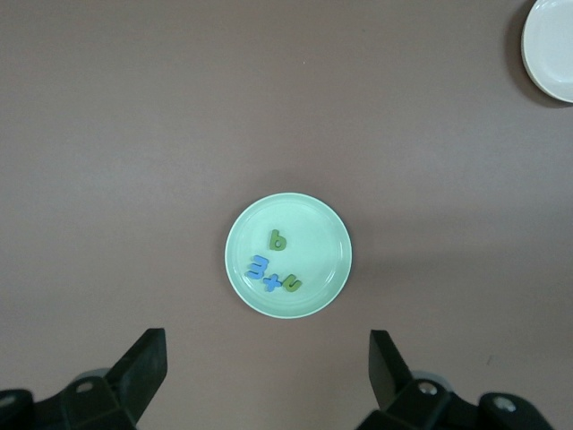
Q1. Need depth of the pale mint green round plate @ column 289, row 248 from the camera. Report lengths in centimeters. Answer in JSON.
A1. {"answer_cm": 56.7}

Q2. lateral offset of the pale mint green round plate from the end effector's fingertips. Report lengths in centimeters. Answer in JSON. Count left as positive.
A2. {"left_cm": -1.0}

